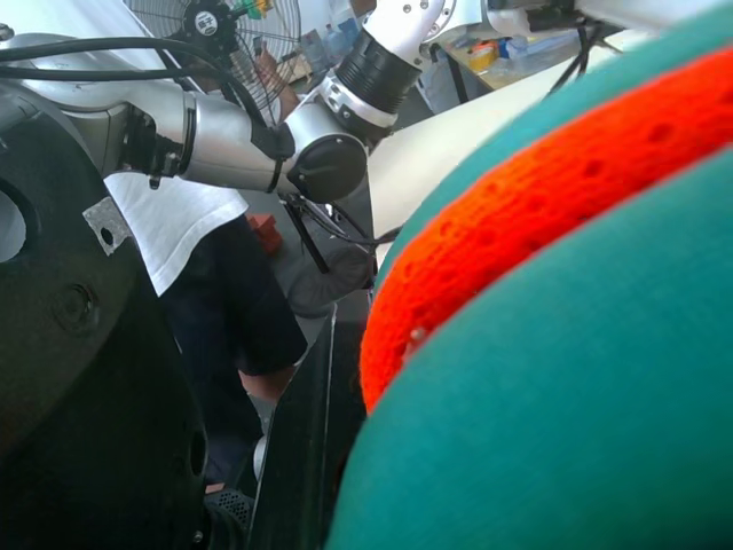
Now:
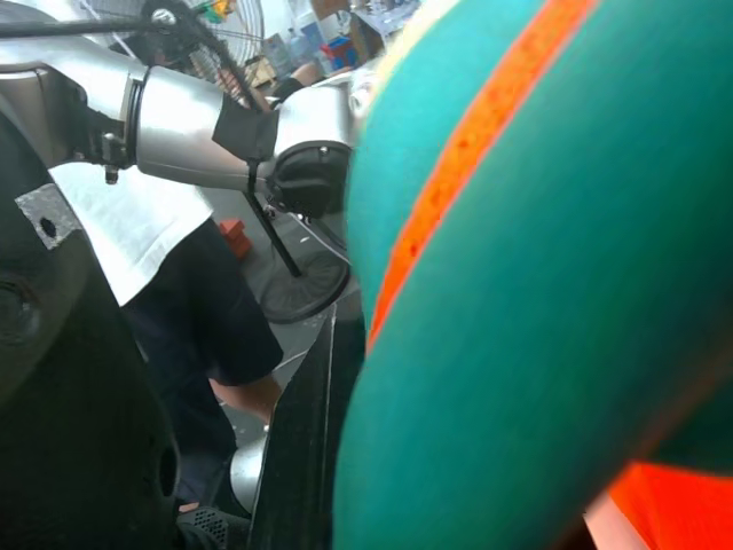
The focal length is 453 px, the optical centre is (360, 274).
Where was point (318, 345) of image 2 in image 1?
on the gripper
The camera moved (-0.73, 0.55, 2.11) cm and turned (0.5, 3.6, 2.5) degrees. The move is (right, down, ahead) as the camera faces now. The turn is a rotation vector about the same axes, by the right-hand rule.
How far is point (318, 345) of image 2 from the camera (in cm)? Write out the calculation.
Same point in image 1: it moves with the camera, so can't triangulate
Depth ≈ 7.7 cm
